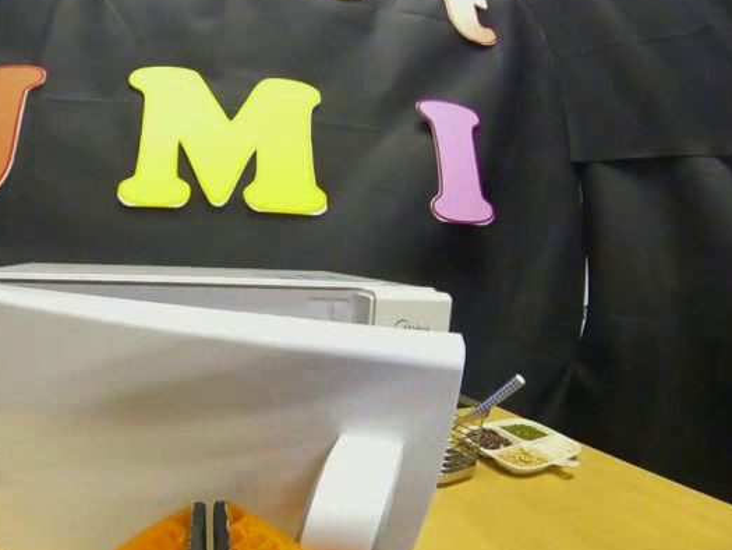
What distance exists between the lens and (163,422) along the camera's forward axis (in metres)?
0.146

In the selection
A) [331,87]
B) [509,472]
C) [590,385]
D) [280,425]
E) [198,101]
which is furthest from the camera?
[590,385]

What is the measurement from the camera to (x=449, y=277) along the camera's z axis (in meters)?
0.904

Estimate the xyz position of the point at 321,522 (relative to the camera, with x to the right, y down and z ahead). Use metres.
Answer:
(-0.008, 0.083, 0.114)

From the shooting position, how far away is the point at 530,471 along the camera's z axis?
0.507 meters

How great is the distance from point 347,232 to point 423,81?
445 millimetres

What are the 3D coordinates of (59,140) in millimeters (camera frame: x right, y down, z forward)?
(-457, -257, 547)

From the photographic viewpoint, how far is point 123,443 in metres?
0.149

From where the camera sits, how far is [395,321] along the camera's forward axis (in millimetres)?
352

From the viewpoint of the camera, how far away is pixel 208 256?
0.669m

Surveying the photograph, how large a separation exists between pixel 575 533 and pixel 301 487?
1.296ft

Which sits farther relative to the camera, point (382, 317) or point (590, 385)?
point (590, 385)

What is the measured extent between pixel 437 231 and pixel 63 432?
2.649ft

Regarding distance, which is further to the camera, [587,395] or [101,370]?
[587,395]

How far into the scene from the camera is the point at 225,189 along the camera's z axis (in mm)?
688

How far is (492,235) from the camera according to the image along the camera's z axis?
38.23 inches

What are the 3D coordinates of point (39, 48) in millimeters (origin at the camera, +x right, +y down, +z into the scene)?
(-510, -473, 522)

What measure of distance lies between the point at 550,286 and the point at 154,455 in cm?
107.2

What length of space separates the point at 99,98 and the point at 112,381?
66.2 centimetres

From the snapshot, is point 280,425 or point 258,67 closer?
point 280,425

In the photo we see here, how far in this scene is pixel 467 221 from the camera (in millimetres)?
920

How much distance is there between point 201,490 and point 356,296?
0.729ft

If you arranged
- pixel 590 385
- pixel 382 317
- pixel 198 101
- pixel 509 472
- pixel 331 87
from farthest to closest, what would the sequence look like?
1. pixel 590 385
2. pixel 331 87
3. pixel 198 101
4. pixel 509 472
5. pixel 382 317
